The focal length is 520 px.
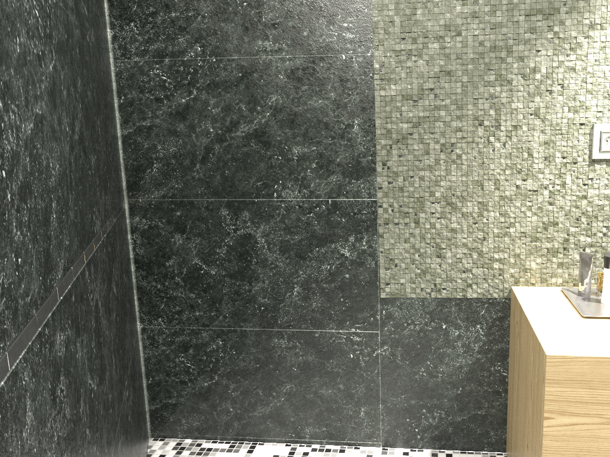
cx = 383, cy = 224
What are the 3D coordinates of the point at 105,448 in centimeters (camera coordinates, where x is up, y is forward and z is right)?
(-54, 125, -67)

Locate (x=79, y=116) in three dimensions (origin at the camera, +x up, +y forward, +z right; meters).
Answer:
(0.26, 1.27, -0.74)

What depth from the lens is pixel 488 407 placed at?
2157 millimetres

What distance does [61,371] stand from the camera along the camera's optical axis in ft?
2.93

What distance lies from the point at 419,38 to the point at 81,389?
1531mm

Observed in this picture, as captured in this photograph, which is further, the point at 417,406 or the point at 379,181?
the point at 417,406

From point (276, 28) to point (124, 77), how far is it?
0.64 metres

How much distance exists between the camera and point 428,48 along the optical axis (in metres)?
1.92

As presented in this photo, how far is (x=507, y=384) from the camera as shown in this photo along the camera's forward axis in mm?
2132

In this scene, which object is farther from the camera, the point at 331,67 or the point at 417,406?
the point at 417,406

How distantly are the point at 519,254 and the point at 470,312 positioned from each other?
0.30 m

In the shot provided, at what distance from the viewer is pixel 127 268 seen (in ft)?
6.69

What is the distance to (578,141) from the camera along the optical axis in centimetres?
193

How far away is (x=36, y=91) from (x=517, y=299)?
5.15 feet

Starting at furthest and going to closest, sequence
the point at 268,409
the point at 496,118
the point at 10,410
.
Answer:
the point at 268,409, the point at 496,118, the point at 10,410

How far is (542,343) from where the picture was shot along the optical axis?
1.50 meters

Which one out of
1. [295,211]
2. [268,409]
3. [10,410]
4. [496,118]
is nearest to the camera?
[10,410]

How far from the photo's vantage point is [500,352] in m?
2.11

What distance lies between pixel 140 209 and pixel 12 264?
154 cm

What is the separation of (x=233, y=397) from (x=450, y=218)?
121 cm

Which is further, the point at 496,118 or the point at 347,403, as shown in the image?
the point at 347,403

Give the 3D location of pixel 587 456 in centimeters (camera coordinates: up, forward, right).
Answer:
(-65, 147, 58)

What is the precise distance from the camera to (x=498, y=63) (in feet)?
6.28
